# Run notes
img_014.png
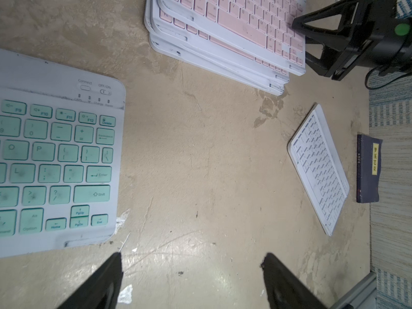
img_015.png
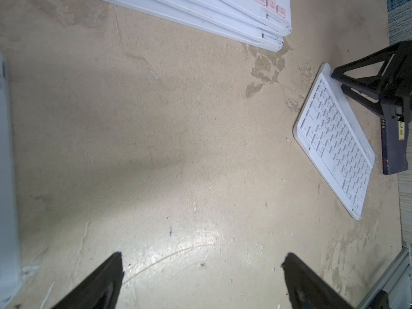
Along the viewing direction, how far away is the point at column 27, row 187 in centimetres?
10.9 centimeters
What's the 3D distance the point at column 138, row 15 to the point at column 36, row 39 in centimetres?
6.9 centimeters
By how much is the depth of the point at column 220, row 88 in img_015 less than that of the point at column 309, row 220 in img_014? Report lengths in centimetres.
19.6 centimeters
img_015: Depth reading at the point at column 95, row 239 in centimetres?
12.7 centimeters
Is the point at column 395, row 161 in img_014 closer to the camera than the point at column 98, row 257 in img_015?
no
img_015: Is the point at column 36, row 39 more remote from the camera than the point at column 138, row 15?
no
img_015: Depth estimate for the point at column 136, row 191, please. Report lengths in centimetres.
13.9 centimeters
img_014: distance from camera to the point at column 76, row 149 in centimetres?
14.6 centimeters
